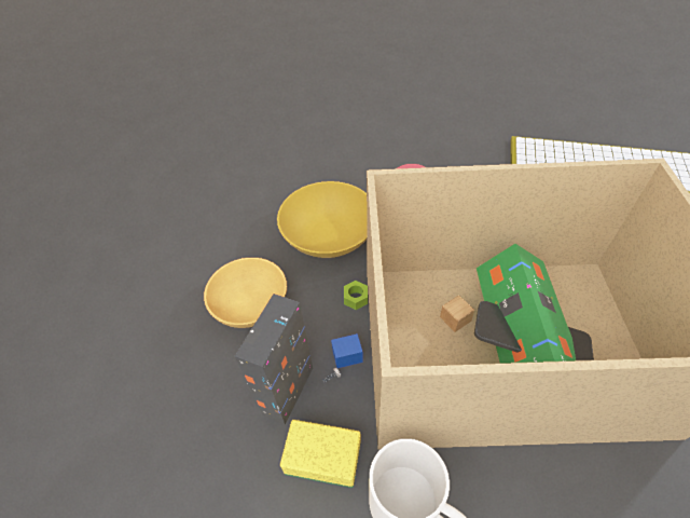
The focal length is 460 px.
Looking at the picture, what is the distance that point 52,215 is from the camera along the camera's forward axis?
2.998ft

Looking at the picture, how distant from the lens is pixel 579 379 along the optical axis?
1.479ft

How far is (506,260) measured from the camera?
686 millimetres

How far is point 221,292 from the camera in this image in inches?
29.87

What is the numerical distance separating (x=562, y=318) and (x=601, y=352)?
9.7cm

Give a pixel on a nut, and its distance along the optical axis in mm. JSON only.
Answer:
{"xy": [356, 301], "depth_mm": 733}

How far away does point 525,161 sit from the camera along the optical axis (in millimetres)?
942

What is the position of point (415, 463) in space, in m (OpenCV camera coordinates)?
(0.086, 0.250, 0.565)

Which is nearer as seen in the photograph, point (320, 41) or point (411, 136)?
point (411, 136)

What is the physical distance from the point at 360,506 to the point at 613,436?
33.2 cm

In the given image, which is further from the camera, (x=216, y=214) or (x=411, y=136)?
(x=411, y=136)

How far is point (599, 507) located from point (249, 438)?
445mm

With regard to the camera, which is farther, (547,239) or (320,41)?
(320,41)

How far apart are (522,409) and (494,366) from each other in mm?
108

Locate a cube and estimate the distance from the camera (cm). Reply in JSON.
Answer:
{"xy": [457, 313], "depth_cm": 69.2}

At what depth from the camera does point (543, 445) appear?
1.981ft

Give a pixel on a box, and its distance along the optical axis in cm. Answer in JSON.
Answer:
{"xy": [276, 357], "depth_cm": 52.8}

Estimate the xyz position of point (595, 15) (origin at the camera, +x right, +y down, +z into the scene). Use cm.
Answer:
(74.3, -72.0, 136.7)

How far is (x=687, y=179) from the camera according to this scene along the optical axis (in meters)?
0.885

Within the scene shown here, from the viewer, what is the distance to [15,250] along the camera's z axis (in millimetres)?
857
